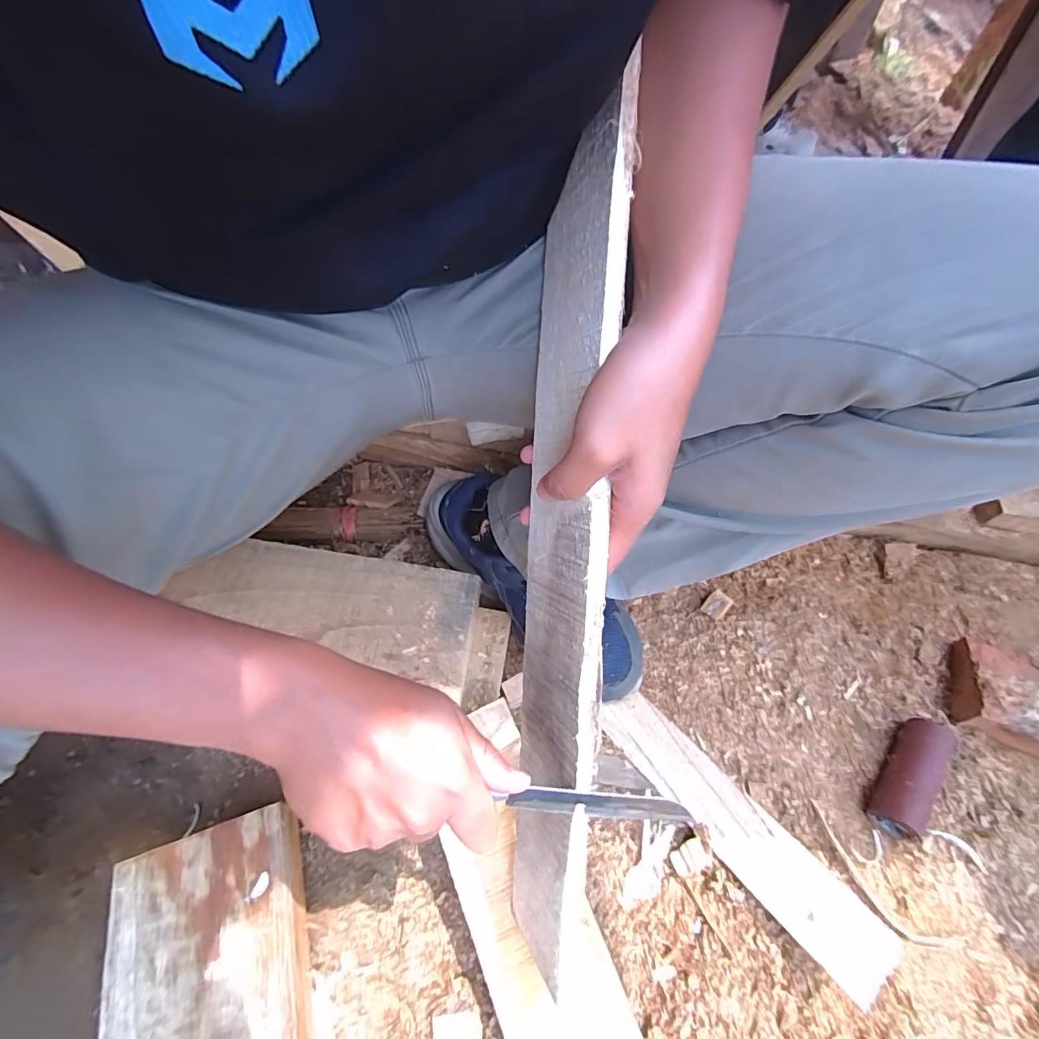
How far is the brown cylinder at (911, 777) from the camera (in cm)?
43.5
